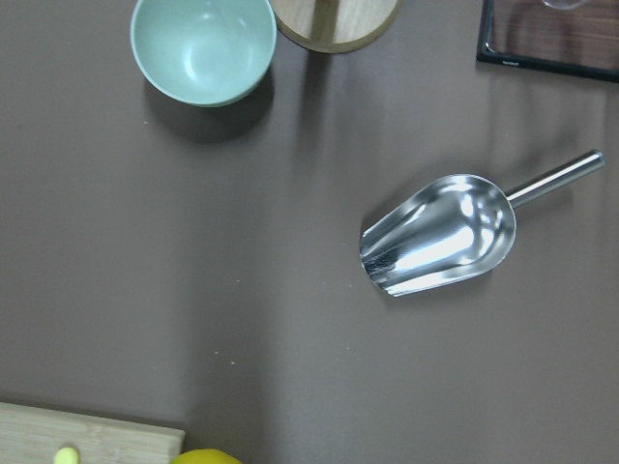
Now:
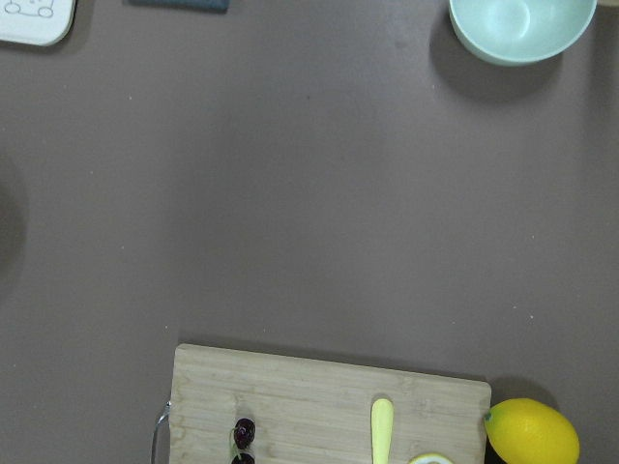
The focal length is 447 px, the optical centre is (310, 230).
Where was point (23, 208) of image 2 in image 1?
out of view
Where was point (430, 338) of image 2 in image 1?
[131, 383]
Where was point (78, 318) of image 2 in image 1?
out of view
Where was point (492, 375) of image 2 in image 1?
[193, 420]
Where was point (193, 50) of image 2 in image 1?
out of view
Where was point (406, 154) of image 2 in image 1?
[115, 191]
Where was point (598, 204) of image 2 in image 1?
[302, 248]
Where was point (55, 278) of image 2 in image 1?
out of view
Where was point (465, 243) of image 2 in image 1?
[170, 284]
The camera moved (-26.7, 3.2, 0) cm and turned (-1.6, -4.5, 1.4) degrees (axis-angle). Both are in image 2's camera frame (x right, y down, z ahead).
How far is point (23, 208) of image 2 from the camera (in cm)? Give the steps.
In image 1: out of view, so can't triangulate
Depth by eye ≈ 50.9 cm
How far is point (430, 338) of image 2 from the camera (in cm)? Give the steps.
In image 1: (131, 383)
Lens distortion: small
With the camera's turn undone = (131, 383) rotated by (1.6, 4.5, -1.4) degrees = (175, 369)
Disparity in x = 175 - 430 = -255 px
Pixels from centre = 175 - 310 = -135 px
Depth = (focal length × move right - pixels from centre × move ahead) / disparity = (447 × (-26.7) - (-135) × 0) / (-255) = (-11934.9 - 0) / (-255) = -11934.9 / (-255) = 46.8 cm
